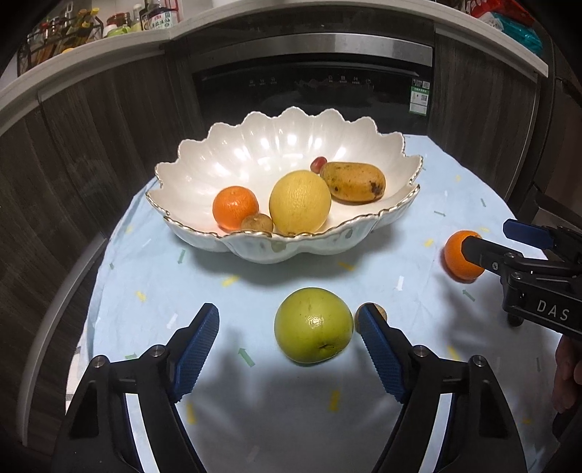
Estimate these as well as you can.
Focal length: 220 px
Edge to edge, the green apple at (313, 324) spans 46 millimeters.
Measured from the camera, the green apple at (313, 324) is 114 millimeters away.
